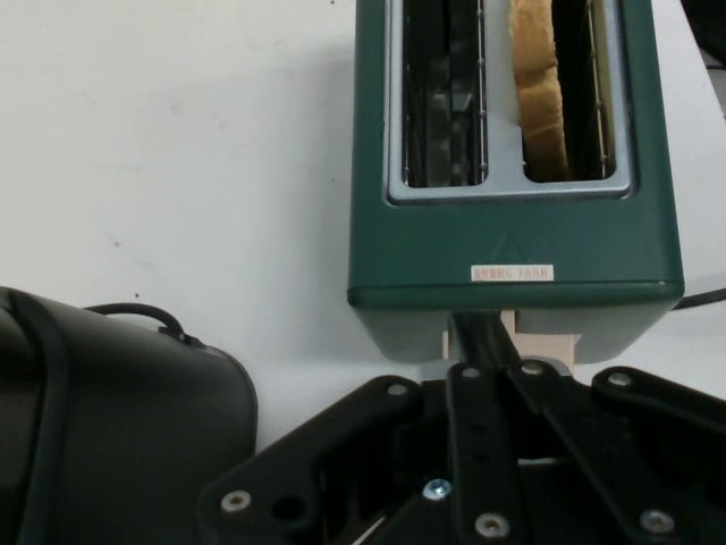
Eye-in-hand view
Could you estimate how far pixel 138,379 is from the camera? Report lengths in centimeters. Digits only.
Answer:
29.0
Need depth of pixel 3,275 from the camera. Report lengths in centimeters. Digits only.
Answer:
47.2
I'd like the distance from the camera to pixel 243,202. Report lengths in centimeters. Digits only.
Answer:
46.2
